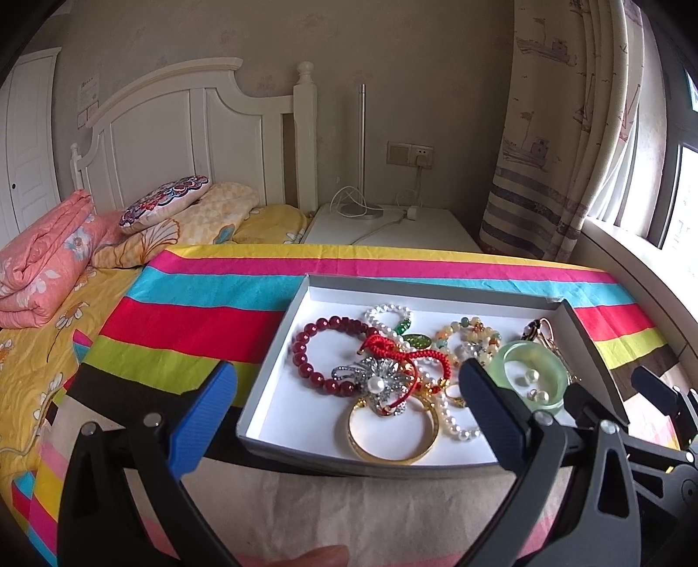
Checking: how far is the spot at (286, 70) from my camera right now, in cm?
71.9 cm from the camera.

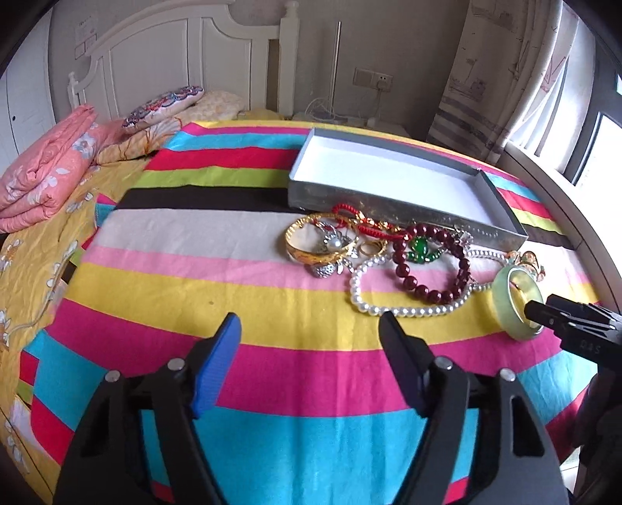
Checking: how far is the spot at (318, 284) from my camera right now, in cm?
17.6 cm from the camera.

